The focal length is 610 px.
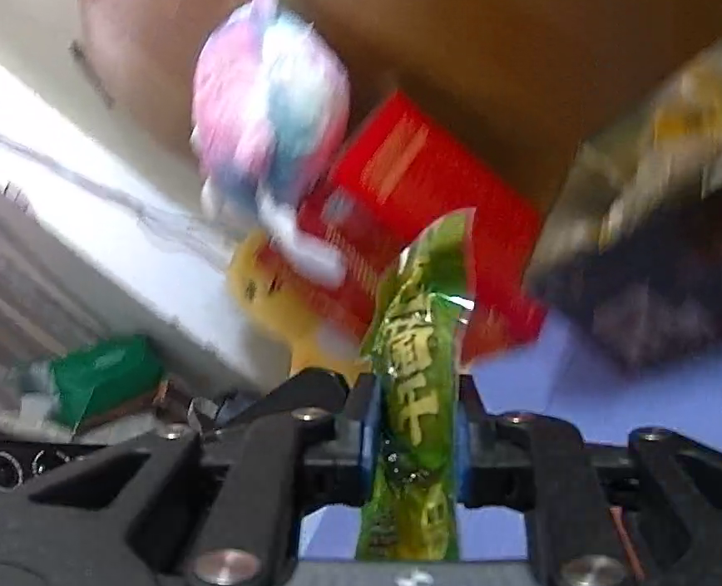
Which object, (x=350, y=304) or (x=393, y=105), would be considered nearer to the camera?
(x=393, y=105)

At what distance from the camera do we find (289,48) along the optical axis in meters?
0.43

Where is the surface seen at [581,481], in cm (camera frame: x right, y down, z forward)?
(2.8, 2.5, 7.5)

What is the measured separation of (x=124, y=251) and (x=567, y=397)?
68.7 centimetres

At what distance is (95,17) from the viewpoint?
608 mm

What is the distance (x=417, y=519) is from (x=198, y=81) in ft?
1.32

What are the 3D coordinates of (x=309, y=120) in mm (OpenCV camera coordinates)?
(-38, -123, 435)

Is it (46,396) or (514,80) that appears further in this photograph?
(46,396)

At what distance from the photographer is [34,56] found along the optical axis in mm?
744

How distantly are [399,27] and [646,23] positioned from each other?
0.19 metres

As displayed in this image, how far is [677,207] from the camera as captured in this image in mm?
217

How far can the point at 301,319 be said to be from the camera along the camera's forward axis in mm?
646

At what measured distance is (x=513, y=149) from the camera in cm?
49.2

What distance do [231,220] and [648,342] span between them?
0.38m

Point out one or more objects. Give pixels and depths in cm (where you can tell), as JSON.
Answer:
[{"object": "pastel plush toy", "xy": [269, 116], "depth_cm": 41.8}, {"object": "red carton", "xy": [427, 208]}]

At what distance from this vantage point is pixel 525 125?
46.5cm

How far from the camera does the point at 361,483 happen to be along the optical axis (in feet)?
0.30
